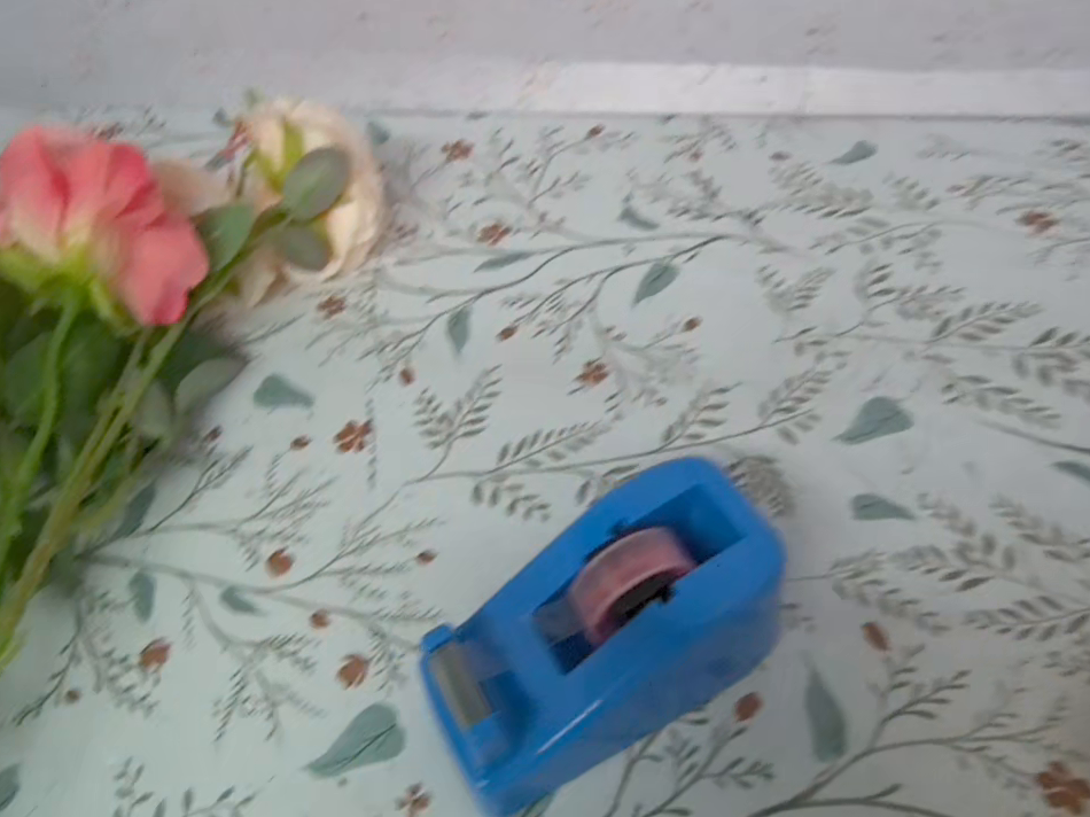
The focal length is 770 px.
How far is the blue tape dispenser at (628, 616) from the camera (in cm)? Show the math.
Actual span ≈ 11.2 cm
Opposite edges: (448, 737), (768, 524)
Span in pixels = √((768 - 448)² + (737 - 524)²) = 384 px
Distance = focal length · actual span / span in pixels = 770 · 11.2 / 384 = 22.5 cm
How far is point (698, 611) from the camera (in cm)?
22.4
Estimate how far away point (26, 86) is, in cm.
55.9
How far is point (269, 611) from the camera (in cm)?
29.4
